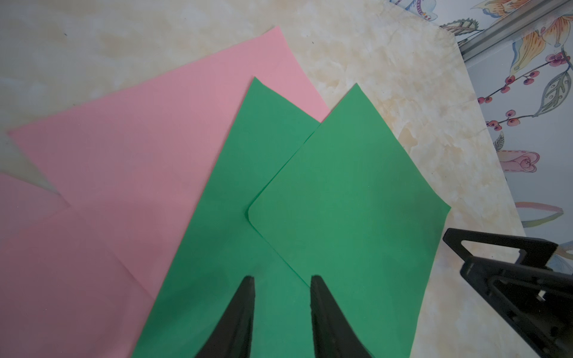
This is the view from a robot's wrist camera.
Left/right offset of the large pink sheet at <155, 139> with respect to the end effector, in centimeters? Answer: The lateral move that lines the hand up with the large pink sheet at <155, 139> is 8 centimeters left.
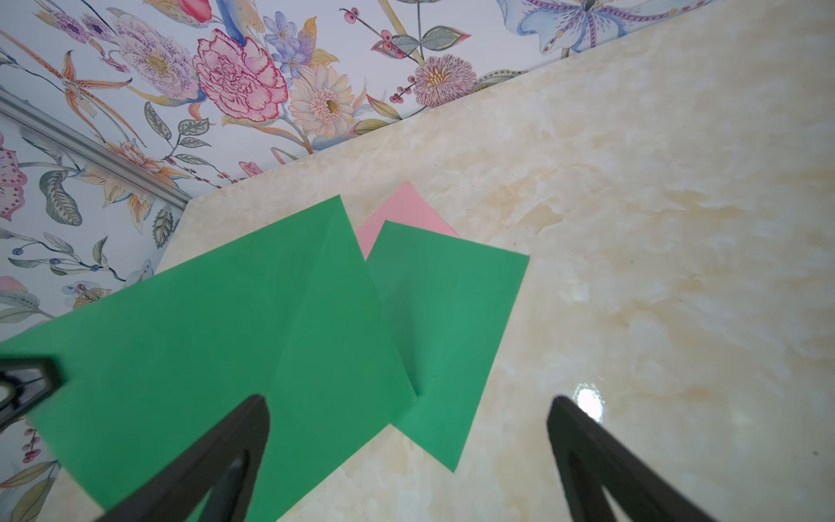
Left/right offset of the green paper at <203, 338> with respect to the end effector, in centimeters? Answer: The lateral move that lines the hand up with the green paper at <203, 338> is 12 centimeters left.
